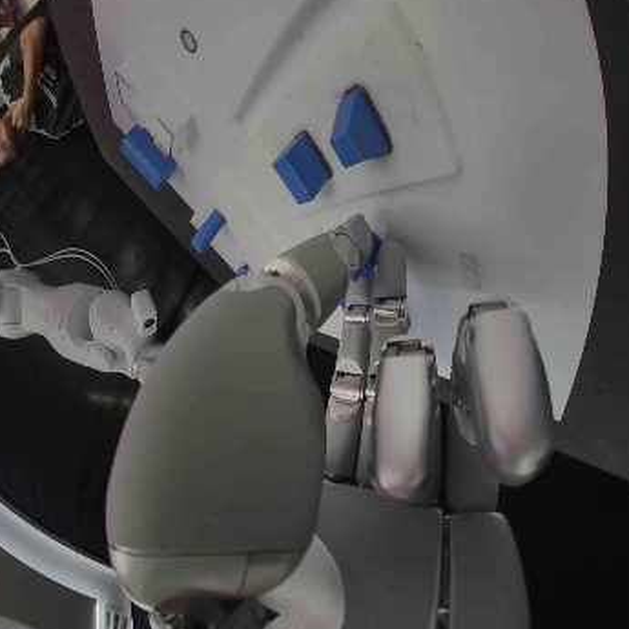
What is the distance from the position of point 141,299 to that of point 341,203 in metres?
0.36

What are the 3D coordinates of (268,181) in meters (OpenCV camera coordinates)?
(-0.028, -0.068, 0.148)

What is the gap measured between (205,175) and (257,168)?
104 mm

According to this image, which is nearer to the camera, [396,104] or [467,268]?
[396,104]

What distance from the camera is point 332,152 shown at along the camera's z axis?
3.95 inches

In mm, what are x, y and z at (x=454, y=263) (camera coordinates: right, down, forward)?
(66, -20, 107)

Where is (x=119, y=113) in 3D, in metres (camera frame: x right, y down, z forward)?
(-0.230, -0.198, 0.207)

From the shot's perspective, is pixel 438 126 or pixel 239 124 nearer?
pixel 438 126

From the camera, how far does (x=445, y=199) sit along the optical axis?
0.09 metres

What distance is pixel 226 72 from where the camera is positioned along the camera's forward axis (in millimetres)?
96

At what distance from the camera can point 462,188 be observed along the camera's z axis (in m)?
0.08

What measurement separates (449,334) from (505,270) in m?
0.06

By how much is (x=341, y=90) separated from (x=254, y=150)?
0.07 metres

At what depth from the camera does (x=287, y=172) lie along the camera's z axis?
10.2cm

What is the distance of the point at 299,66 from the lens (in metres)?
0.09

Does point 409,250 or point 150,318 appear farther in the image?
point 150,318

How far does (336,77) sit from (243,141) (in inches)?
3.62

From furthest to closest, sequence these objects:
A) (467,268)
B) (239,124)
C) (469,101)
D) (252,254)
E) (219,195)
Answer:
(252,254)
(219,195)
(239,124)
(467,268)
(469,101)

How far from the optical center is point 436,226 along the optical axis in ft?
0.33

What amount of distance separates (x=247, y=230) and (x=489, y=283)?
0.20 metres

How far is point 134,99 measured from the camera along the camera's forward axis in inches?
5.37

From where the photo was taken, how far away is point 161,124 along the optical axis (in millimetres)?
141

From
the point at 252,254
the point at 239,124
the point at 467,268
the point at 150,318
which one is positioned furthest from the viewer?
the point at 150,318
